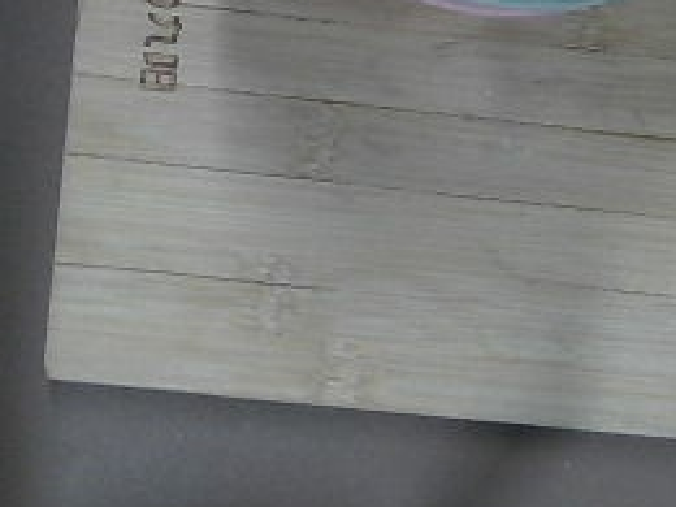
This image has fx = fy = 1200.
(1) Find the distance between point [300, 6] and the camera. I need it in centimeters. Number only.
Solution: 32.9
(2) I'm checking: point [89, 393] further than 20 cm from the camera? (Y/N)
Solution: Y.
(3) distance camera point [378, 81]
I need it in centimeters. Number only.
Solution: 33.4
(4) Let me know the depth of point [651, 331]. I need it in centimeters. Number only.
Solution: 35.1
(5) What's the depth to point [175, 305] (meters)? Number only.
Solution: 0.337
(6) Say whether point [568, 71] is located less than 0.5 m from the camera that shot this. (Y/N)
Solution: Y.
